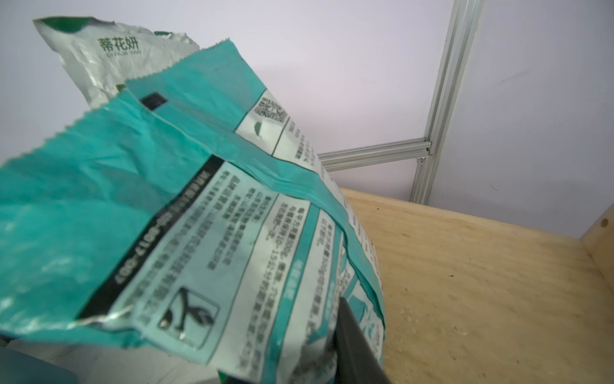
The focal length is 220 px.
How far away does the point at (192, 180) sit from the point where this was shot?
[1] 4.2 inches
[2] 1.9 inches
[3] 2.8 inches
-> [3]
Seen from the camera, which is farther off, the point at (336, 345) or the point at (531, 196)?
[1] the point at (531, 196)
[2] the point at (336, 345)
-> [1]
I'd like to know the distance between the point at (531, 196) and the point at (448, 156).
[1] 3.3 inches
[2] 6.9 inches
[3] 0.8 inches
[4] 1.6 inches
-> [2]
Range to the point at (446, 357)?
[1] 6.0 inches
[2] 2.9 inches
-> [1]
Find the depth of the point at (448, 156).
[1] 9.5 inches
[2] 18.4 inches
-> [2]
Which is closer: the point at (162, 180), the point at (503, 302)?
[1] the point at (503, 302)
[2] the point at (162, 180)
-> [2]
